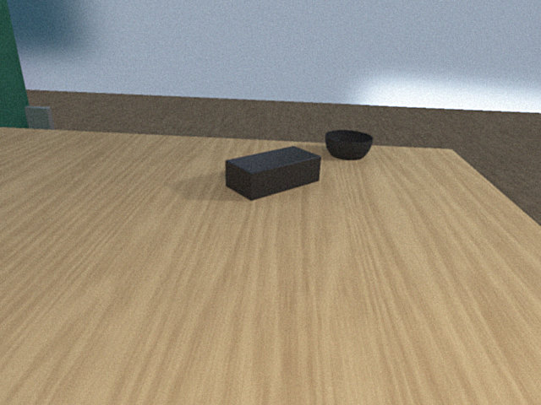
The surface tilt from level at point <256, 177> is 89°.
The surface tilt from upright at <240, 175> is 0°.
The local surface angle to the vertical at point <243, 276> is 90°.
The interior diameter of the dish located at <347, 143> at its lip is 7.0 cm.
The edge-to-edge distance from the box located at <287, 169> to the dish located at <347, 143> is 7.8 cm.
